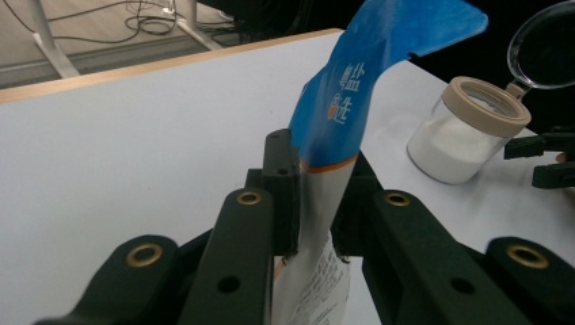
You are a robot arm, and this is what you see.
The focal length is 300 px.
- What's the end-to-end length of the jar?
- 117 mm
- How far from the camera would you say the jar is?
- 272 mm
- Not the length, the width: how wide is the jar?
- 76 mm
